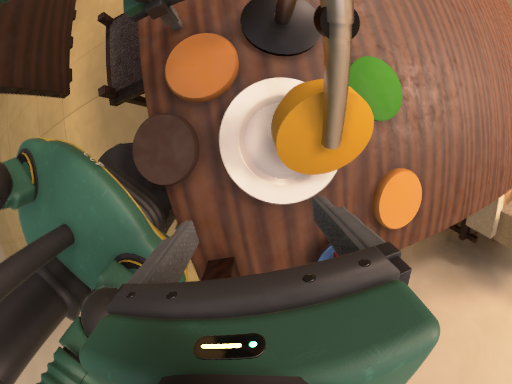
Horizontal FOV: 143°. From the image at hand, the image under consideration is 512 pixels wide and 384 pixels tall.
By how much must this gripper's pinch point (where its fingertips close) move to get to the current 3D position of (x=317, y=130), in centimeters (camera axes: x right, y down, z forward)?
(9.0, -11.4, 9.1)

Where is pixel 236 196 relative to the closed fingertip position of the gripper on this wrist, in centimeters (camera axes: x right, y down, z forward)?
(-4.0, -1.7, 25.9)

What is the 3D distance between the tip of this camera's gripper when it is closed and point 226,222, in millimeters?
285

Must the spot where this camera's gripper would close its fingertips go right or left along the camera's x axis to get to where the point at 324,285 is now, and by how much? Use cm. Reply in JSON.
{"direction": "right", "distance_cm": 2.4}

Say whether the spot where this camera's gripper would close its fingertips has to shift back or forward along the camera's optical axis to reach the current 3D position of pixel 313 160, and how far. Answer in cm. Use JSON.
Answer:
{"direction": "forward", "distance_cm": 14.1}

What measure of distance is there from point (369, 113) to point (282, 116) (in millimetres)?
138

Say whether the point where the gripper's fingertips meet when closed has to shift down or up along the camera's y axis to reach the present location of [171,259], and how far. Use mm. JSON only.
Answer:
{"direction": "down", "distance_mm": 20}

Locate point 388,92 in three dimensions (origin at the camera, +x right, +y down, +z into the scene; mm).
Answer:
(311, -233, 371)

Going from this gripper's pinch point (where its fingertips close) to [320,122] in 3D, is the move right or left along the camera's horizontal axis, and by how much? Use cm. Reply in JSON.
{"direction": "right", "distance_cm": 9.2}

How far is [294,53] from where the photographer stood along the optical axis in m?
0.353

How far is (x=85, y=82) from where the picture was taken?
1016mm

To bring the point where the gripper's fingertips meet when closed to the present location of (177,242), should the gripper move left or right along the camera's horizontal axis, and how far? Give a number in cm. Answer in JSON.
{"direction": "left", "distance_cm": 5.7}

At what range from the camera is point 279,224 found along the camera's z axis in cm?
46.0

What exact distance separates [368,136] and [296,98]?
0.147 meters

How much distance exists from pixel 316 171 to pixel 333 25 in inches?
9.81

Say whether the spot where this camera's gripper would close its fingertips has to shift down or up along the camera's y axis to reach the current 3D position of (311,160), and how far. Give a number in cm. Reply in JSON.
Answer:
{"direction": "up", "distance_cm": 7.8}

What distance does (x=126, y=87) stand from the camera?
61.4cm

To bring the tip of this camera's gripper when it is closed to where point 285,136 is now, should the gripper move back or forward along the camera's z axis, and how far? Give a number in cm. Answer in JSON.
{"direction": "forward", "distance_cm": 10.3}

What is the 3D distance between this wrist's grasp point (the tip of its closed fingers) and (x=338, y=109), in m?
0.176

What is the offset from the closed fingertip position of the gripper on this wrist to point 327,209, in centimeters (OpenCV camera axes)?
(5.5, -1.4, -4.0)
